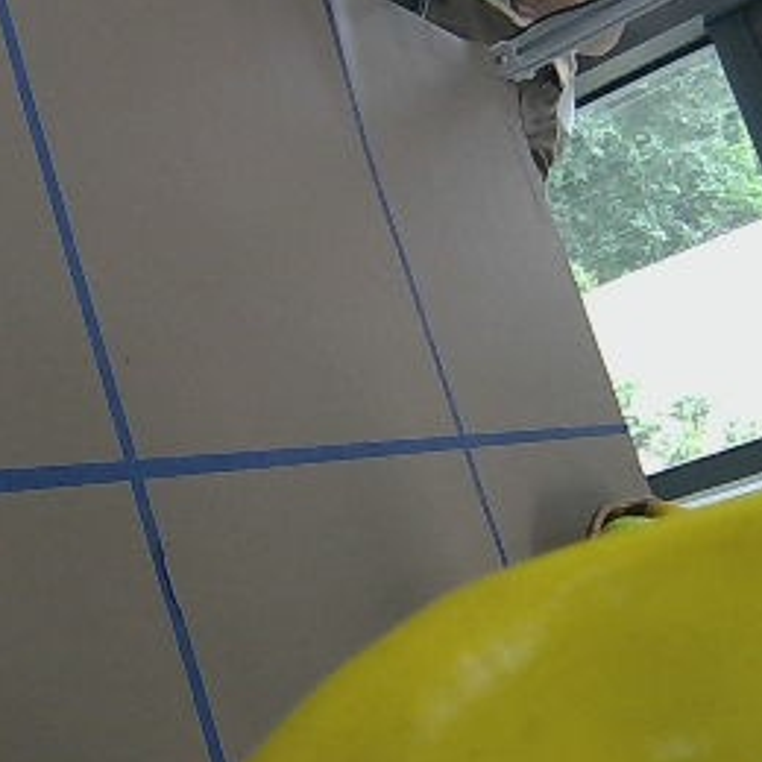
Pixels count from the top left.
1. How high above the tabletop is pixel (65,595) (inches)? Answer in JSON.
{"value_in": 0.0}
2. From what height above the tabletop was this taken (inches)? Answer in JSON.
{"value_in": 15.1}
